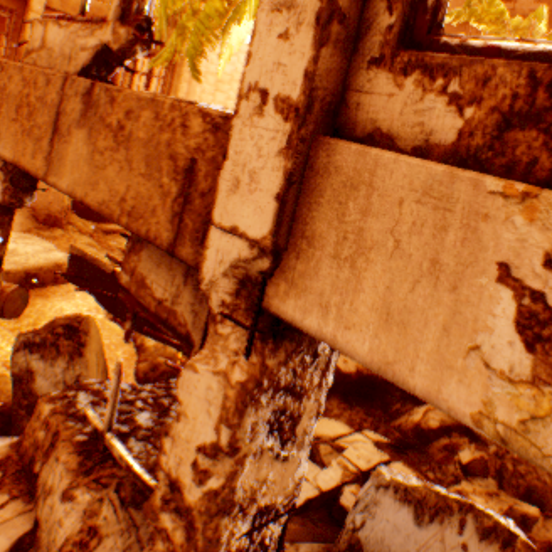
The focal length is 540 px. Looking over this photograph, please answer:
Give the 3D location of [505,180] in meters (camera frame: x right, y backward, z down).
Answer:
(0.63, -1.38, -0.26)

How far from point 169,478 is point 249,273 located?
93cm

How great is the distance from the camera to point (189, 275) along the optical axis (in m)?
2.65

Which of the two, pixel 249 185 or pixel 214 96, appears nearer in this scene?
pixel 249 185

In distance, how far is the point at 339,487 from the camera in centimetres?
533

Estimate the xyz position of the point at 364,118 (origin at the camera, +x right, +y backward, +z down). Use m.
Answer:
(0.32, -1.85, -0.57)

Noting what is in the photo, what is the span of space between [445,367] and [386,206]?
0.52 meters

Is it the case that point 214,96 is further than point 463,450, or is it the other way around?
point 214,96

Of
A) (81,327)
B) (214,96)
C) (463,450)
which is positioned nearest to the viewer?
(81,327)

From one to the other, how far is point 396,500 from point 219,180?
3.12 m

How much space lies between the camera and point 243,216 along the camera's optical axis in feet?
6.85

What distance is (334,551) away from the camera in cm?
437

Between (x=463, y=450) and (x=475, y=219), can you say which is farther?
(x=463, y=450)

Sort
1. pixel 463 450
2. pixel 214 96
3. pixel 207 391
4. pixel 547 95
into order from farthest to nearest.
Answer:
pixel 214 96
pixel 463 450
pixel 207 391
pixel 547 95

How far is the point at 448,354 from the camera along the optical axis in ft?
5.05

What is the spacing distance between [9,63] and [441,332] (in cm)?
392

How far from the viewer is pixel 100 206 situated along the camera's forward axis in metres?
3.08

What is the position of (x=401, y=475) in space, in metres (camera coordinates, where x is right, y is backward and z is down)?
(1.01, -4.44, 1.52)

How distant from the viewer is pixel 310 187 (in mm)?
1926

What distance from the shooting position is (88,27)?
349 cm

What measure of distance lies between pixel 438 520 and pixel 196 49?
13588 mm

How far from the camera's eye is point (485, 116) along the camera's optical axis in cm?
151

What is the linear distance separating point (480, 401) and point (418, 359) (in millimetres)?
219
